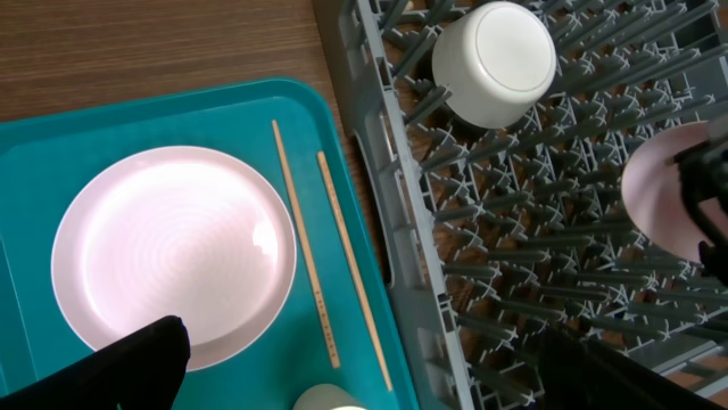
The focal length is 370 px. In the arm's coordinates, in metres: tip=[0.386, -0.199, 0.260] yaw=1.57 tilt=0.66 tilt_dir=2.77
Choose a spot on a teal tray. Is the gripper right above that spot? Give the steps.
Teal tray: pixel (59, 148)
Where the gripper would land: (287, 284)
Offset right in the image ~ -0.193 m
Offset up in the image ~ 0.111 m
Image right, in the arm's axes = (cos(yaw), sin(yaw)) = (cos(1.57), sin(1.57)) = (0.001, 1.000)
Image up, in the arm's axes = (-sin(yaw), cos(yaw)) = (-1.000, 0.001)
Move = offset right * image right + offset up * image up = -0.193 * (0.001, 1.000) + 0.111 * (-1.000, 0.001) = (-0.111, -0.193) m
New position = tip + move = (0.386, -0.199) + (-0.111, -0.193) = (0.275, -0.392) m
Distance to move = sqrt((-0.111)**2 + (-0.193)**2) = 0.223 m
Lined up (within 0.02 m)? 0.223 >= 0.02, so no
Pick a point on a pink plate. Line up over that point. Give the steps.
Pink plate: pixel (175, 243)
Where the gripper would land: (287, 284)
Offset right in the image ~ -0.096 m
Offset up in the image ~ 0.034 m
Image right, in the arm's axes = (cos(yaw), sin(yaw)) = (cos(1.57), sin(1.57)) = (0.001, 1.000)
Image up, in the arm's axes = (-sin(yaw), cos(yaw)) = (-1.000, 0.001)
Move = offset right * image right + offset up * image up = -0.096 * (0.001, 1.000) + 0.034 * (-1.000, 0.001) = (-0.034, -0.096) m
New position = tip + move = (0.386, -0.199) + (-0.034, -0.096) = (0.352, -0.295) m
Distance to move = sqrt((-0.034)**2 + (-0.096)**2) = 0.102 m
Lined up to begin with (within 0.02 m)? 0.102 >= 0.02, so no
